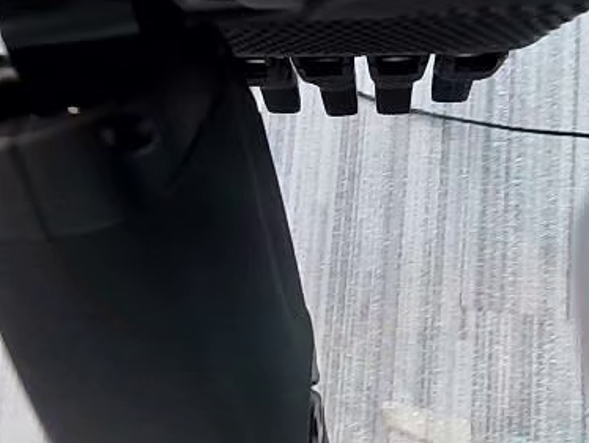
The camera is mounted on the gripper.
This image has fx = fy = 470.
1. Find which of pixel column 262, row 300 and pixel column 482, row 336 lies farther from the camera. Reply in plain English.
Of pixel column 262, row 300 and pixel column 482, row 336, the more remote from the camera is pixel column 482, row 336.
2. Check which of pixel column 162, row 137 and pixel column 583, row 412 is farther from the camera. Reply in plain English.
Of pixel column 162, row 137 and pixel column 583, row 412, the more distant from the viewpoint is pixel column 583, row 412.
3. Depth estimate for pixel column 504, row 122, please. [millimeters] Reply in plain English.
Looking through the camera, pixel column 504, row 122 is about 558 mm away.
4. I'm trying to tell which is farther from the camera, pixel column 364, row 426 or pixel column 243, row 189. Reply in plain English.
Of pixel column 364, row 426 and pixel column 243, row 189, the one sitting further away is pixel column 364, row 426.
